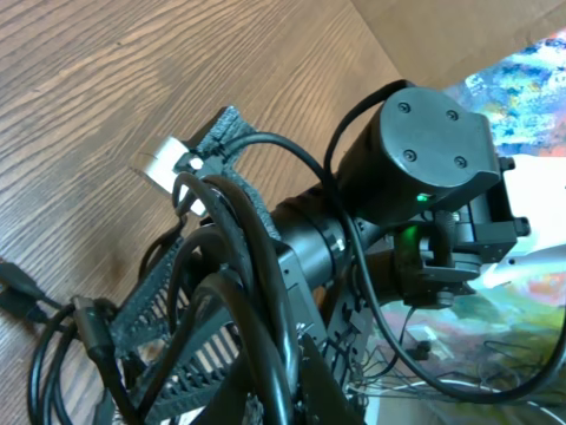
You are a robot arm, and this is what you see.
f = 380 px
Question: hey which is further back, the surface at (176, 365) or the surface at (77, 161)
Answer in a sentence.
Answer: Out of the surface at (176, 365) and the surface at (77, 161), the one further from the camera is the surface at (77, 161).

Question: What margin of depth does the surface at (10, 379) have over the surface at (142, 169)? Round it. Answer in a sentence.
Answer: The depth gap between the surface at (142, 169) and the farther surface at (10, 379) is 7 cm.

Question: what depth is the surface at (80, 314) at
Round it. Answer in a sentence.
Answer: Along the camera's viewing axis, the surface at (80, 314) is 23 cm out.

